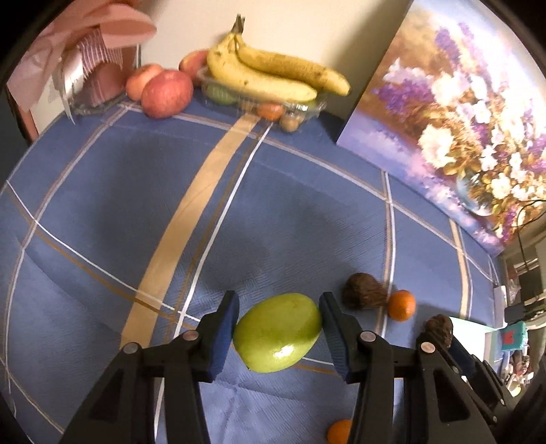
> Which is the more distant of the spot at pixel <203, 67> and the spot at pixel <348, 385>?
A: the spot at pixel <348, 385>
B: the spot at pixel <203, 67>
B: the spot at pixel <203, 67>
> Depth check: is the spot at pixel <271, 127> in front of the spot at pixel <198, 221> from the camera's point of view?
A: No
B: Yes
A: No
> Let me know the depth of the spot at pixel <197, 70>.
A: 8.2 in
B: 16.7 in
A: 8.2 in
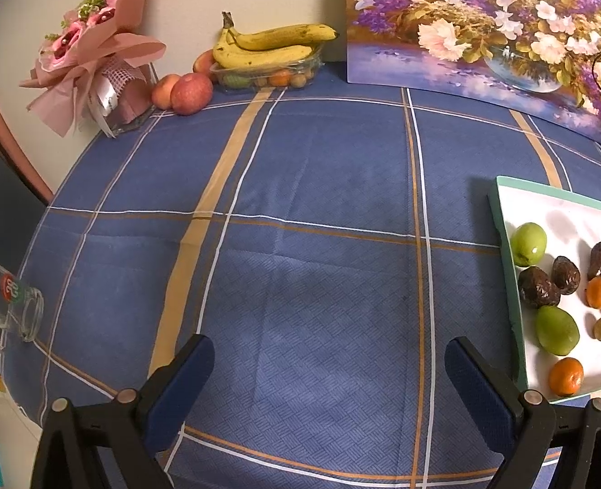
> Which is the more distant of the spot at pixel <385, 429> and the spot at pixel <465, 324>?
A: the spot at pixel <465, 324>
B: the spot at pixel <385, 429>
A: the spot at pixel <465, 324>
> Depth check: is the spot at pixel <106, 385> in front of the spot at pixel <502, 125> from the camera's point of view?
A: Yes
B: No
A: Yes
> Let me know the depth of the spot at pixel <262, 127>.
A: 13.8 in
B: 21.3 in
A: 13.8 in
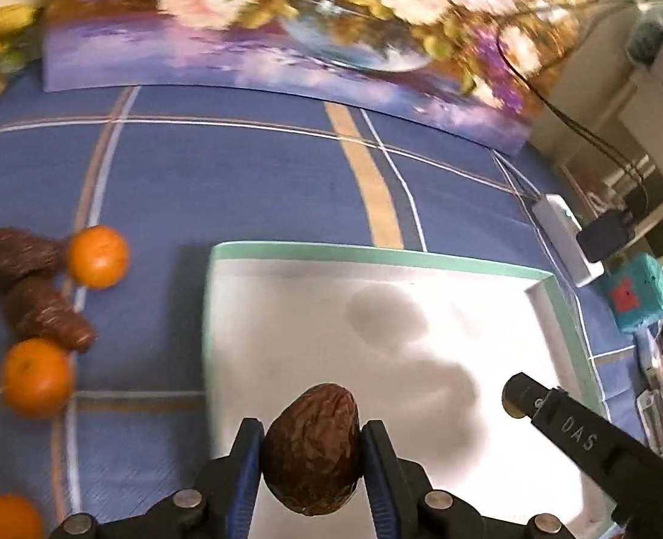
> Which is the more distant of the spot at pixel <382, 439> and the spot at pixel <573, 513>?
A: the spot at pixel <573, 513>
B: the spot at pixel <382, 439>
A: the spot at pixel <573, 513>
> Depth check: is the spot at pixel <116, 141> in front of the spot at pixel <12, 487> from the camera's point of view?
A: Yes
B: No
B: No
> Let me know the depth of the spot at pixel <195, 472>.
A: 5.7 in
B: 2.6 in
A: 5.7 in
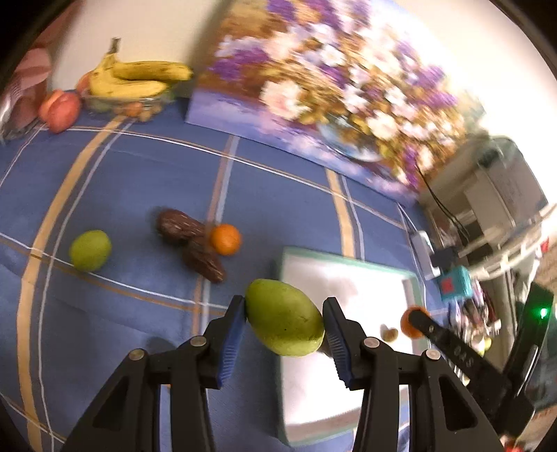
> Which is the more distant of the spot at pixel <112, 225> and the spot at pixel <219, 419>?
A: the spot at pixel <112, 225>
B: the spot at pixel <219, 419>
A: the spot at pixel <112, 225>
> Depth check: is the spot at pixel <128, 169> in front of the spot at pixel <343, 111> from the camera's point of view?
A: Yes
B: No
A: Yes
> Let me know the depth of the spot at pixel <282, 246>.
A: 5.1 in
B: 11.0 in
B: 11.0 in
